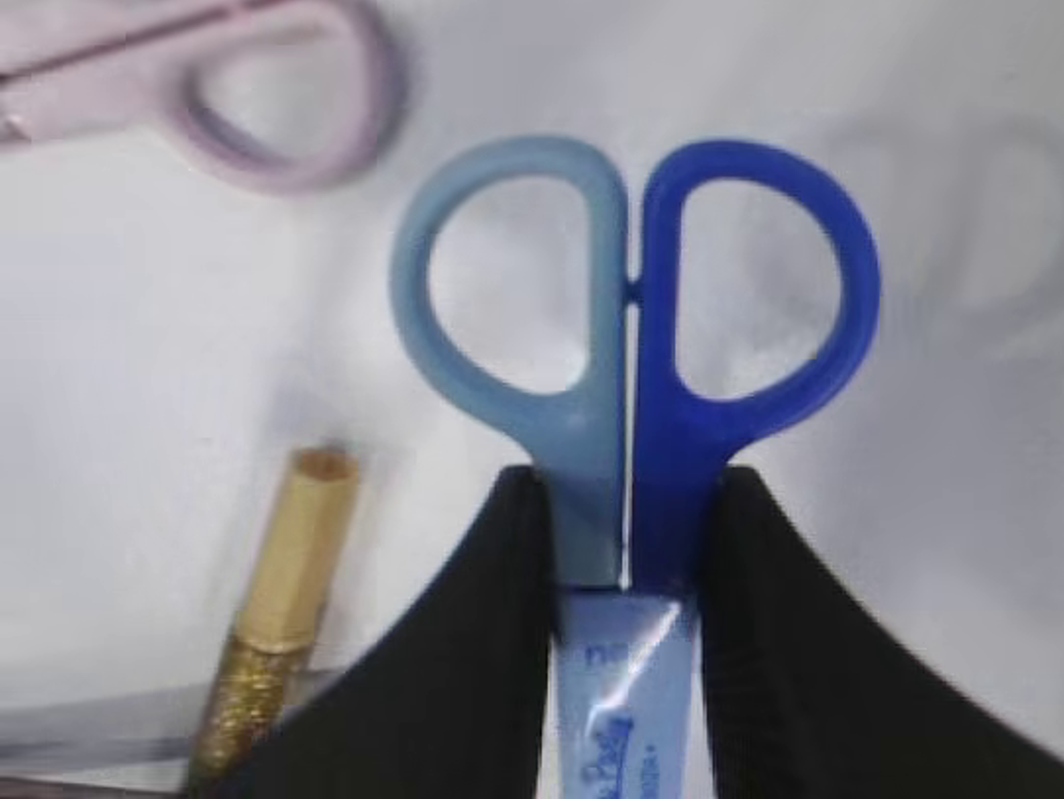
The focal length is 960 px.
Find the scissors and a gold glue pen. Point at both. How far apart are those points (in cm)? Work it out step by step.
Scissors: at (103, 53), depth ≈ 14.1 cm
Gold glue pen: at (277, 623), depth ≈ 15.8 cm
Difference across the image ≈ 9.1 cm
Depth difference = 15.8 - 14.1 = 1.7 cm
Distance = sqrt(difference across the image^2 + depth difference^2) = sqrt(9.1^2 + 1.7^2) = 9.3 cm
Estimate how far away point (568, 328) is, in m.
0.15
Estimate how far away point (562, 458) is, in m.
0.11
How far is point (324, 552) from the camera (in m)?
0.16
